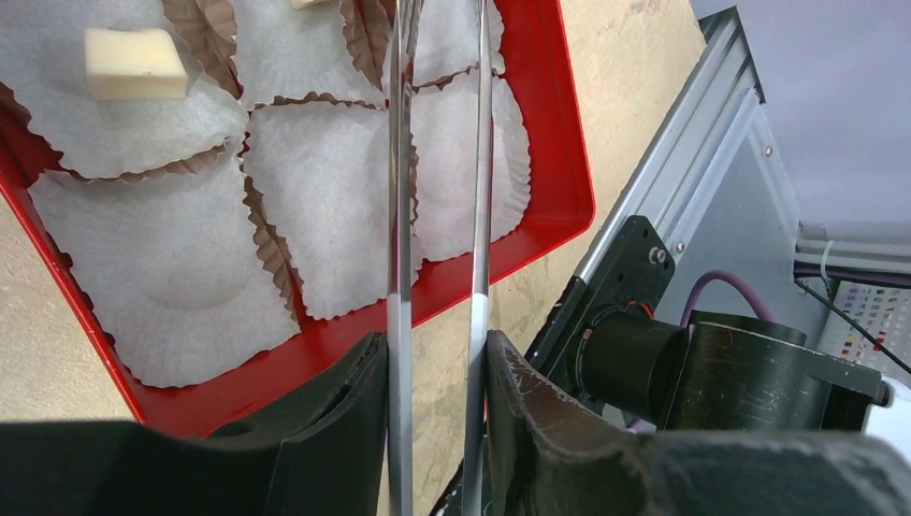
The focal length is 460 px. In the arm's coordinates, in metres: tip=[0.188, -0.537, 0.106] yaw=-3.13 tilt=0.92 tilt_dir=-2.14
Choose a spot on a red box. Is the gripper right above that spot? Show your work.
Red box: pixel (188, 411)
Spot straight below the gripper: (350, 304)
Gap right in the picture ≈ -0.066 m
Gap up in the picture ≈ -0.026 m
Picture right, in the arm's axes = (cos(yaw), sin(yaw)) = (cos(-3.13), sin(-3.13)) = (-1.000, -0.012)
Picture up, in the arm's axes = (-sin(yaw), cos(yaw)) = (0.012, -1.000)
Move = gap right * picture right + gap up * picture up = -0.066 * (-1.000, -0.012) + (-0.026) * (0.012, -1.000) = (0.066, 0.027) m
Goal = tip + move = (0.188, -0.537) + (0.066, 0.027) = (0.254, -0.510) m
Distance to move = sqrt(0.066^2 + 0.027^2) = 0.071 m
Lined up (within 0.02 m)? 0.071 >= 0.02, so no
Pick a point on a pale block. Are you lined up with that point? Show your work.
Pale block: pixel (134, 65)
Spot straight below the gripper: (350, 304)
Gap right in the picture ≈ -0.075 m
Gap up in the picture ≈ 0.086 m
Picture right, in the arm's axes = (cos(yaw), sin(yaw)) = (cos(-3.13), sin(-3.13)) = (-1.000, -0.012)
Picture up, in the arm's axes = (-sin(yaw), cos(yaw)) = (0.012, -1.000)
Move = gap right * picture right + gap up * picture up = -0.075 * (-1.000, -0.012) + 0.086 * (0.012, -1.000) = (0.076, -0.085) m
Goal = tip + move = (0.188, -0.537) + (0.076, -0.085) = (0.264, -0.622) m
Distance to move = sqrt(0.076^2 + (-0.085)^2) = 0.114 m
Lined up (within 0.02 m)? 0.114 >= 0.02, so no
